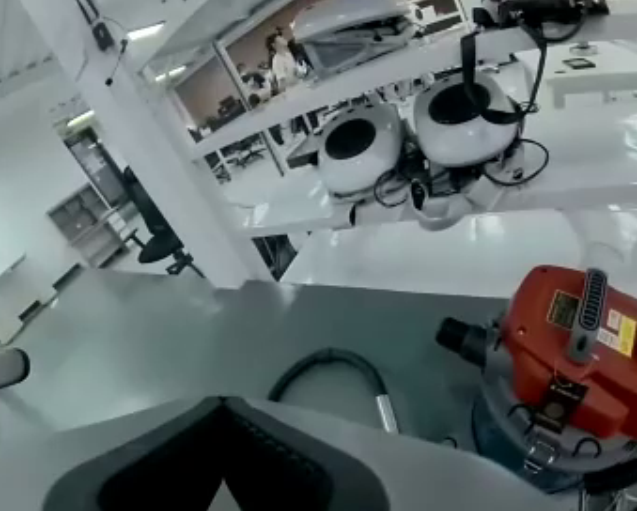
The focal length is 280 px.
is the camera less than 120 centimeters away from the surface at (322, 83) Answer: Yes
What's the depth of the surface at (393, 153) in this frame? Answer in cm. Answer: About 90.8 centimeters from the camera.
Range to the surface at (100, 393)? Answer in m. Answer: Maybe 1.103 meters.
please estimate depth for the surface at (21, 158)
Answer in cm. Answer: It's 237.4 centimeters away.
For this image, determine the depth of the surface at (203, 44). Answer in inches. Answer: Maybe 45.2 inches.
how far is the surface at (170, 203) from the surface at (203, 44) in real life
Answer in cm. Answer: My estimate is 85.0 centimeters.
